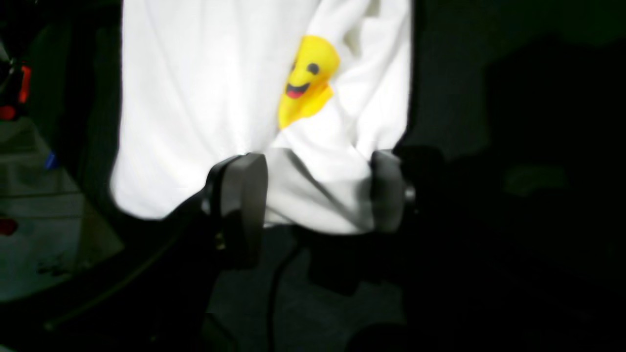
The surface at (251, 292) is how far from the camera? 166 mm
checking depth order, the surface at (329, 177) or the surface at (100, 107) nearer the camera? The surface at (329, 177)
Compute the depth of the surface at (229, 185) in camera coordinates. 80 mm
In this image, is the surface at (79, 180) over 530 mm away from the camera? (yes/no) No
the surface at (224, 202) vs the surface at (94, 191), which is further away The surface at (94, 191)
